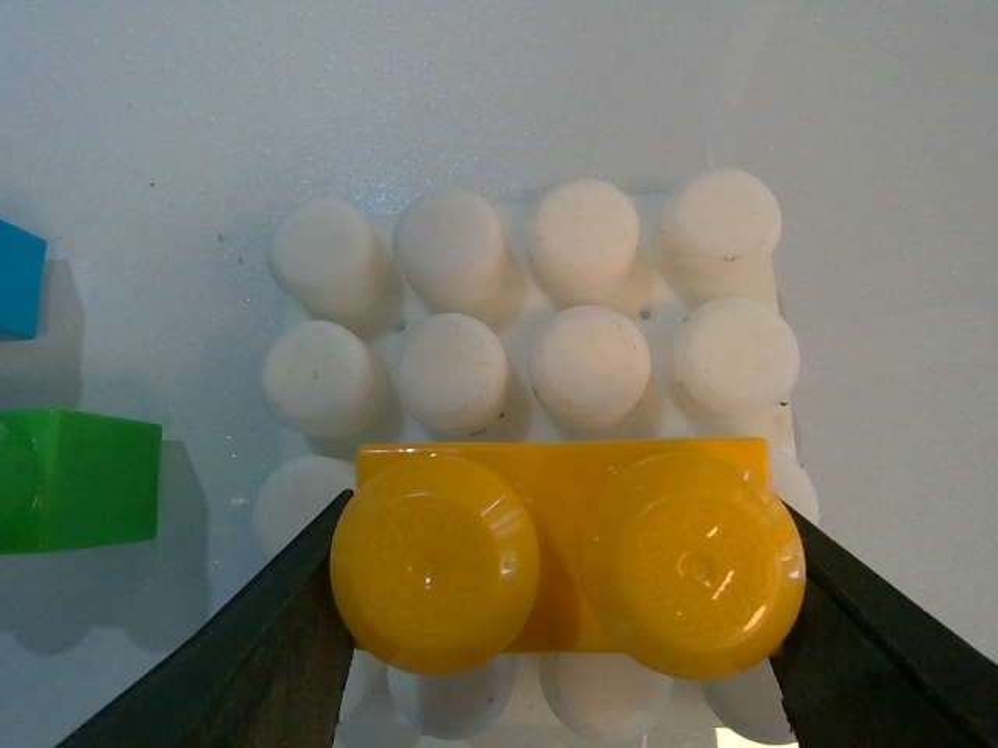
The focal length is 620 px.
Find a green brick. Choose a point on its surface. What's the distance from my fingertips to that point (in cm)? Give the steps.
Where the fingertips would meet: at (552, 513), depth ≈ 10.2 cm
Green brick: at (80, 480), depth ≈ 13.7 cm
Ahead = object depth − fingertip depth = 13.7 − 10.2 = 3.5 cm
Right of the fingertips ≈ -10.1 cm
Down from the fingertips ≈ 0.0 cm
Distance = √(ahead² + right² + down²) = √(3.5² + (-10.1)² + 0.0²) = 10.7 cm
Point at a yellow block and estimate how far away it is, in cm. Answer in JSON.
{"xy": [562, 555], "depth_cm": 8.4}
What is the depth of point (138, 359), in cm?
17.5
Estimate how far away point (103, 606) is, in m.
0.16
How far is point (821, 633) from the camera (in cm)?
7.9
